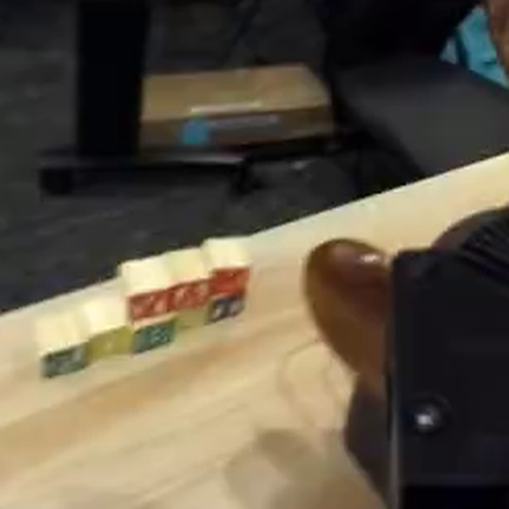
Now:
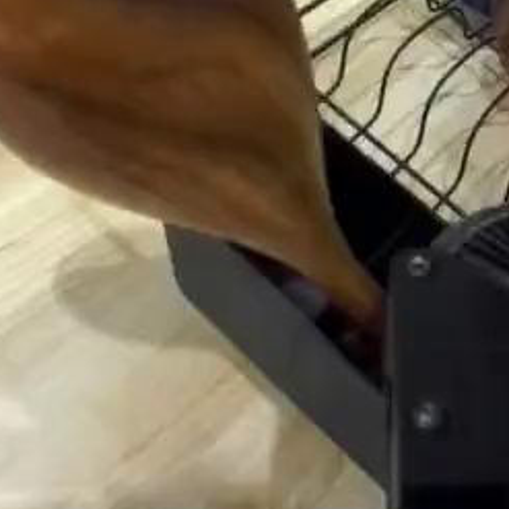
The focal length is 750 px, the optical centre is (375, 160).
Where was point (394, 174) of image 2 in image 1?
hidden
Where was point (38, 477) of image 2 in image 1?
out of view
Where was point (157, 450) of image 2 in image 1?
out of view
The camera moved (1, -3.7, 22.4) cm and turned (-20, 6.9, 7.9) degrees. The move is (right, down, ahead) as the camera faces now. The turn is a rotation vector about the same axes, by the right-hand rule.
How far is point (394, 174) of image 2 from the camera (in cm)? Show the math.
Match in image 1: hidden, so can't triangulate
Estimated depth ~ 39.1 cm
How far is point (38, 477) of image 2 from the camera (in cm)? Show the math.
Match in image 1: out of view, so can't triangulate
Estimated depth ~ 27.9 cm
